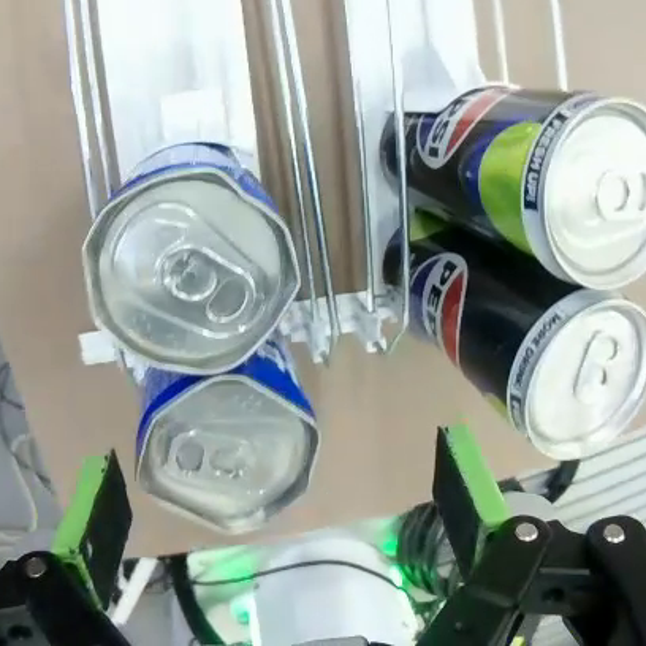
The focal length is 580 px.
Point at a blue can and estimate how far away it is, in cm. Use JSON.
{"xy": [227, 440], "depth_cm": 15.0}
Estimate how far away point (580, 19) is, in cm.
26.8
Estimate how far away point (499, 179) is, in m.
0.154
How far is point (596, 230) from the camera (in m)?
0.141
